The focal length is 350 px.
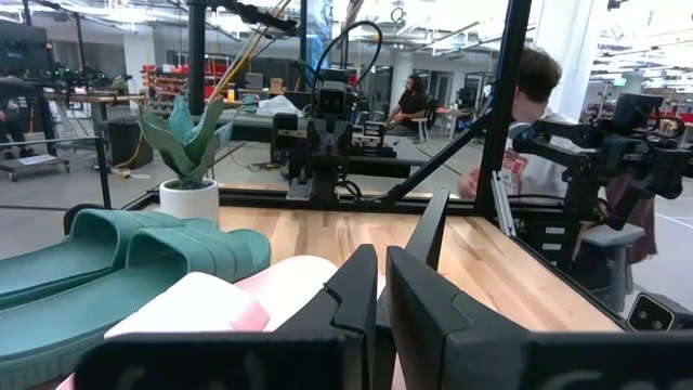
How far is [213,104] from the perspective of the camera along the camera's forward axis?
23.92 inches

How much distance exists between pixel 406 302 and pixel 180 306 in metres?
0.211

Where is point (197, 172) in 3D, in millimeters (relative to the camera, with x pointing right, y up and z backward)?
(-277, 47, -636)

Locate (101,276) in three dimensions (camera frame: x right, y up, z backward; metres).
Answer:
(-0.231, -0.073, -0.323)

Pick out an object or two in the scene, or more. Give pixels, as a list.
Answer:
- pink slides [217, 309]

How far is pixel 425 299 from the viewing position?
0.069 meters

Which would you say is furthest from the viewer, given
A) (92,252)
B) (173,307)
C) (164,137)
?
(164,137)

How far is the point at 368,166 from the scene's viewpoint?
1.056m

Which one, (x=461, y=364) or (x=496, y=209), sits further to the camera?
(x=496, y=209)

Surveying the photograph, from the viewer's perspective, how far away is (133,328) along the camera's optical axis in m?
0.226

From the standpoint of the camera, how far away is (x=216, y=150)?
0.639m

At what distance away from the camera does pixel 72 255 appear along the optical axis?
1.131 feet

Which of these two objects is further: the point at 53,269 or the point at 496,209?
the point at 496,209

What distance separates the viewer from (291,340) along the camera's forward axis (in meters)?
0.035

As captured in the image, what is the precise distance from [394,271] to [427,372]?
0.087 ft

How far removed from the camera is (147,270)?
335 mm

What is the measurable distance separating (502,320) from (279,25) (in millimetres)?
1368

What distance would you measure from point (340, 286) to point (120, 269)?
0.345 meters
